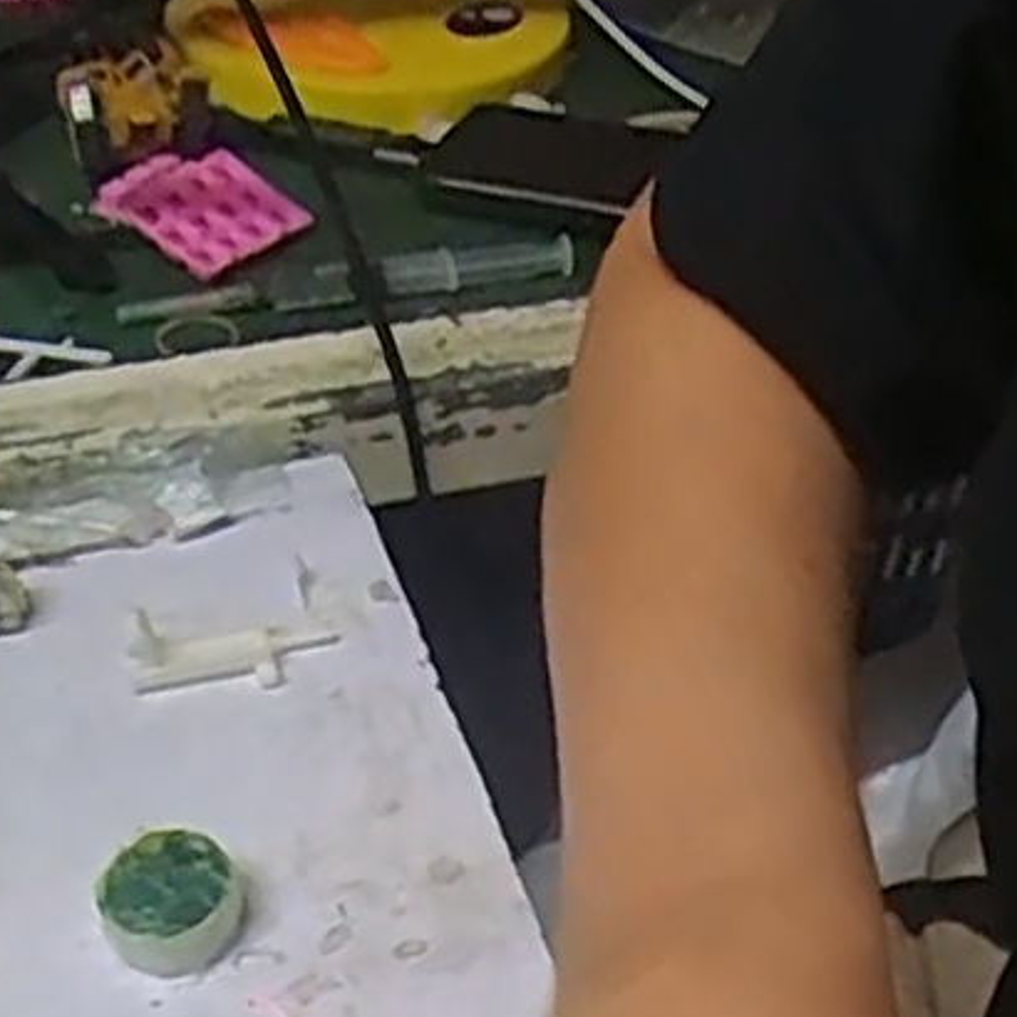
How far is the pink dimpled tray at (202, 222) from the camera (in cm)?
64.0
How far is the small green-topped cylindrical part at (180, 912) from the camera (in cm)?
38.1
